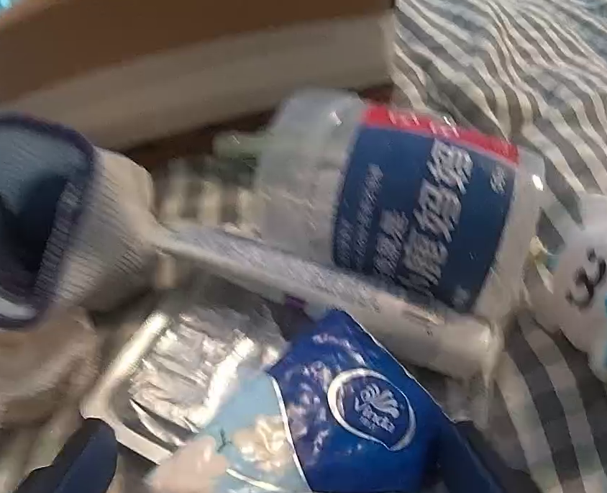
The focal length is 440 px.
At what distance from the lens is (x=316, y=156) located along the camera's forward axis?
0.132 m

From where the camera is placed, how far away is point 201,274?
0.495 ft

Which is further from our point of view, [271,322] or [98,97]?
[98,97]

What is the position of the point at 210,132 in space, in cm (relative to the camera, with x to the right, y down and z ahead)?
(-4.9, -6.2, 22.8)

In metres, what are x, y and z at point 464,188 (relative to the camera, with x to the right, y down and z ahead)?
(0.044, -0.017, 0.116)

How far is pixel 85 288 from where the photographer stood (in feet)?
0.377

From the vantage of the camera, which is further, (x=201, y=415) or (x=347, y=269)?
(x=347, y=269)

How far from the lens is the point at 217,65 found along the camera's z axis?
201 mm

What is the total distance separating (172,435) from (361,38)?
0.202 m

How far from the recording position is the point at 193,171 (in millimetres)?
225

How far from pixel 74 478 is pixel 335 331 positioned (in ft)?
0.229

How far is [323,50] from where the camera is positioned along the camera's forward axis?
21.2 centimetres

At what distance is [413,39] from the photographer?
0.992 ft

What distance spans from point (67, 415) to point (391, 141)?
126mm

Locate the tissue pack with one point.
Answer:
(301, 488)

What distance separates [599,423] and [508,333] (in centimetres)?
4.5

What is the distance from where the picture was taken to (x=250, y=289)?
143mm

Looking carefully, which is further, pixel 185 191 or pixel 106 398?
pixel 185 191
